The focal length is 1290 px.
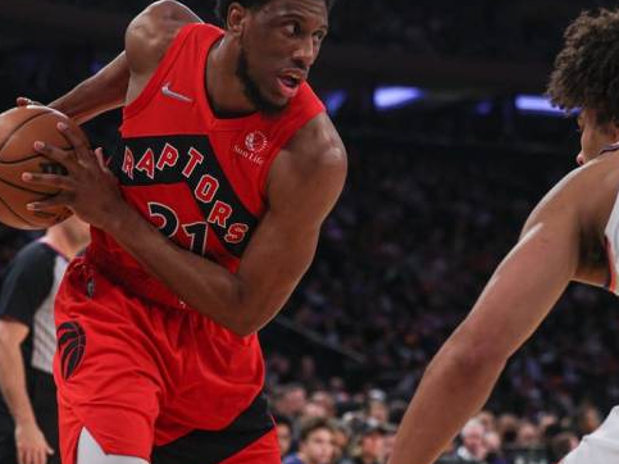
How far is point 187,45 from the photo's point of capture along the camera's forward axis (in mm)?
3832

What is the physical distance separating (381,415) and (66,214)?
786cm

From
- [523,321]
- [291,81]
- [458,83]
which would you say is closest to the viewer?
[523,321]

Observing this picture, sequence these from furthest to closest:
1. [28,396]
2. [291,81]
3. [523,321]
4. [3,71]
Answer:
[3,71] → [28,396] → [291,81] → [523,321]

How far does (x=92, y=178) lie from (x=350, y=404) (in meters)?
9.31

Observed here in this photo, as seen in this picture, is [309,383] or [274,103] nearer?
[274,103]

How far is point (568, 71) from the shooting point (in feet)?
9.30

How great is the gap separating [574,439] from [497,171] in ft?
55.7

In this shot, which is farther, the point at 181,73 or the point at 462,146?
the point at 462,146

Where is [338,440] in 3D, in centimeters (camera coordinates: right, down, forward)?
(22, 152, 942)

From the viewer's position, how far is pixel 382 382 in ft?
60.4

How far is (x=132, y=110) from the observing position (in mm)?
3797

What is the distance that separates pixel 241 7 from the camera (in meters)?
3.74

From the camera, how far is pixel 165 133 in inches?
146

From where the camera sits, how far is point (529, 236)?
2554 mm

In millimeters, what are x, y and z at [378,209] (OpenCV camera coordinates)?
(1318, -427, 24530)

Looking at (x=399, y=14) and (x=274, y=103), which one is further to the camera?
(x=399, y=14)

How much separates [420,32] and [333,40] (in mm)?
2771

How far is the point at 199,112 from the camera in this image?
3714 millimetres

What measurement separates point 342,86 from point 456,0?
4540 millimetres

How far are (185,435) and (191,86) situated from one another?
39.6 inches

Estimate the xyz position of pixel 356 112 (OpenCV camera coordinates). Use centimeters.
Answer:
(99, -249, 2676)

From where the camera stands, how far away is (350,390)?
18.6 m
